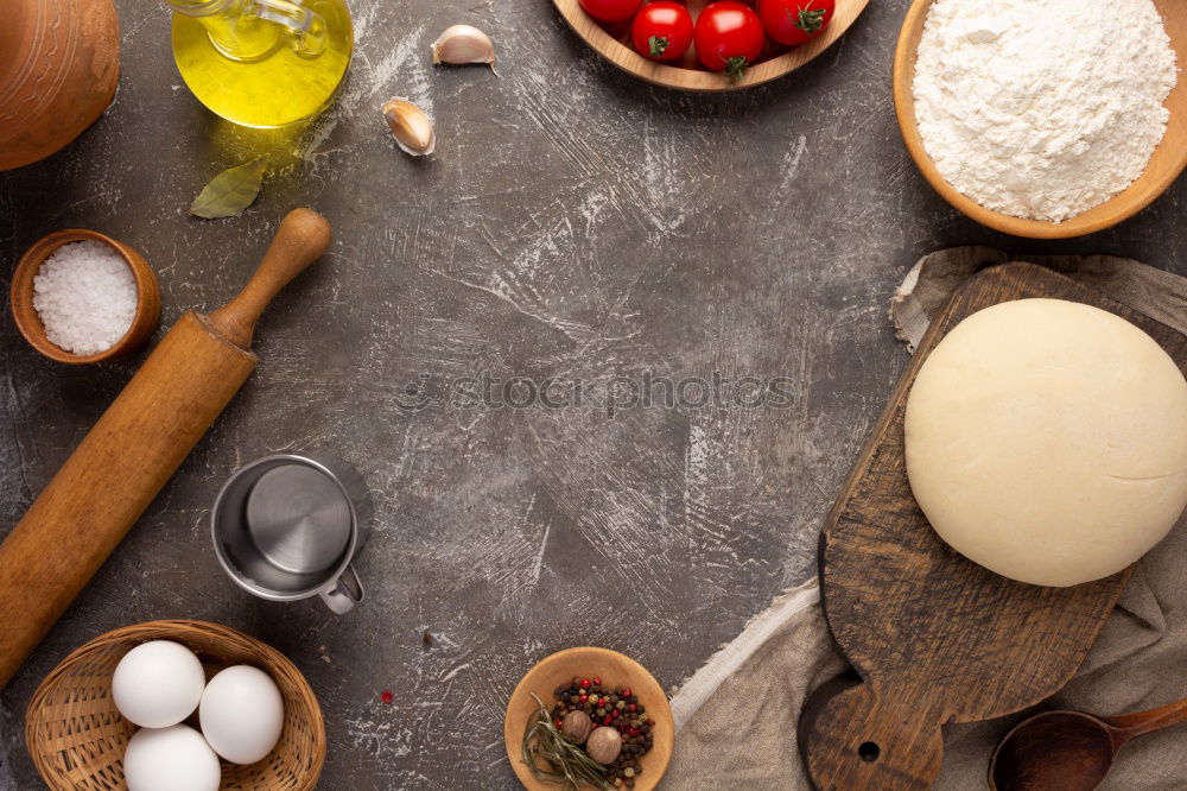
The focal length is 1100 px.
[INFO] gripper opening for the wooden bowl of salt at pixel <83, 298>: 3 inches
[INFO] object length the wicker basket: 6 inches
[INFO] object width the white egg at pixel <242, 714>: 2 inches
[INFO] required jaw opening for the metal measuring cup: 3 inches
